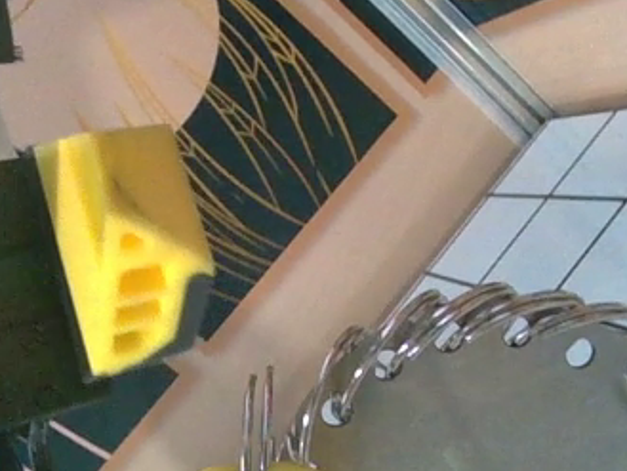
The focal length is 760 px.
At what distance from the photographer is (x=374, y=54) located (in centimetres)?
78.7

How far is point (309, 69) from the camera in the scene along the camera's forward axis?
770 millimetres

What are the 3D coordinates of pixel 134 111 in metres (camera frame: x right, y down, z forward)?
(-0.176, -0.122, 0.726)

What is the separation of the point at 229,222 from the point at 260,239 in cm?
3.6

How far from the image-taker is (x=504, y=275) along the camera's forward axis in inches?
24.86

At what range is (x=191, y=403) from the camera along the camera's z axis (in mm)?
755

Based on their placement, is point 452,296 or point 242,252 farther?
point 242,252

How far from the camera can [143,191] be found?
0.438 feet

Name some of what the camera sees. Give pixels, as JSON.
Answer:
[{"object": "keyring", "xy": [551, 315]}]

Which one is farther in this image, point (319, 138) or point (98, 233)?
point (319, 138)

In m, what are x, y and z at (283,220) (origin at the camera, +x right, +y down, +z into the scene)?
(-0.032, -0.016, 0.772)

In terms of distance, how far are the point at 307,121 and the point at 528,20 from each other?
228 millimetres

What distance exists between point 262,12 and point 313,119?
11.9 centimetres

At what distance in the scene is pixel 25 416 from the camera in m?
0.179

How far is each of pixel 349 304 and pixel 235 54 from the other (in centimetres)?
28.1

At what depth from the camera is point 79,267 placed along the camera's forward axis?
0.158 m

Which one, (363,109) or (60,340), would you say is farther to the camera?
(363,109)

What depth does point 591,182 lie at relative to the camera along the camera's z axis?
62.9 cm
